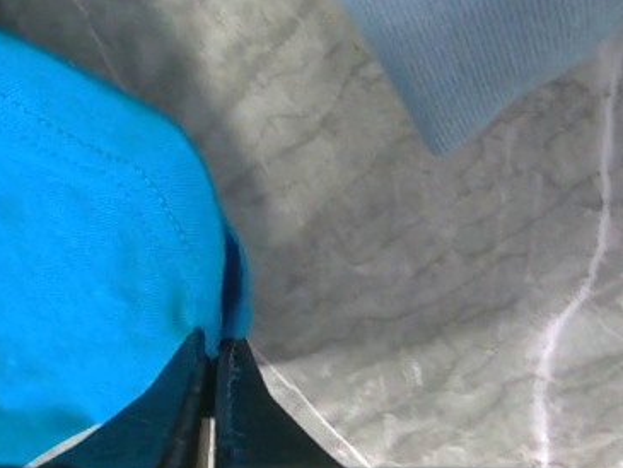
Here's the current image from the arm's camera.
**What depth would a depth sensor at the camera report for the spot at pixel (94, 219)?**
130 millimetres.

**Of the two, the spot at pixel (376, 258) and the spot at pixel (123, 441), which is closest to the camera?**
The spot at pixel (123, 441).

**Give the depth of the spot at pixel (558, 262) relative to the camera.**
135 millimetres.

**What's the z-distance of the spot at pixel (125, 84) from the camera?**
120 millimetres.

